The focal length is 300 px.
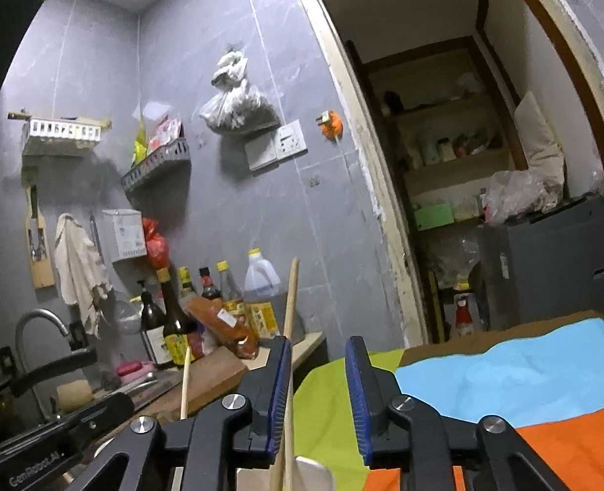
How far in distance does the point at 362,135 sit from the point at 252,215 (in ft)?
1.19

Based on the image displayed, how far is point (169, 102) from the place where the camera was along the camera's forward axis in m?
0.94

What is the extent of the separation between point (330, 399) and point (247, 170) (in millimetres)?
640

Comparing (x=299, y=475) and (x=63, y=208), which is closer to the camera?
(x=299, y=475)

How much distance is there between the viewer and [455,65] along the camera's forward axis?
5.322ft

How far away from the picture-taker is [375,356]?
49.4 cm

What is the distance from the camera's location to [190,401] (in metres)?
0.42

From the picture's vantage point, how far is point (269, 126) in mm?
774

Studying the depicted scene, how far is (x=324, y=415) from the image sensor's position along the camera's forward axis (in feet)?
1.11

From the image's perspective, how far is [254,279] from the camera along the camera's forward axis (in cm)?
76.1

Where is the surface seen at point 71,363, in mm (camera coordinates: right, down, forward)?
(-336, 162, 318)

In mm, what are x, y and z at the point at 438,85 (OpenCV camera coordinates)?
(915, -1113, 1714)

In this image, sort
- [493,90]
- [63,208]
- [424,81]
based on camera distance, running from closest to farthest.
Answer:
1. [63,208]
2. [493,90]
3. [424,81]

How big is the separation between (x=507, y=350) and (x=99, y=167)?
45.63 inches

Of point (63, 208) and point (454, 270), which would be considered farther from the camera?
point (454, 270)

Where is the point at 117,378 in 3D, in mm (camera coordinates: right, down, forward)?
(-517, 355, 664)

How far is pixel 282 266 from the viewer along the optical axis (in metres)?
0.81

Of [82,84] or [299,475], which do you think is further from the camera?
[82,84]

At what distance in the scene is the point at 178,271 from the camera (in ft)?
3.16

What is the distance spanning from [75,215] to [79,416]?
0.84m

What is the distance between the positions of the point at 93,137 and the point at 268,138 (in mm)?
534

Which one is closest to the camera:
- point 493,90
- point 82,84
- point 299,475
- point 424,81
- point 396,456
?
point 396,456

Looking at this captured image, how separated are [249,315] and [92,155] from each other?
0.75 meters
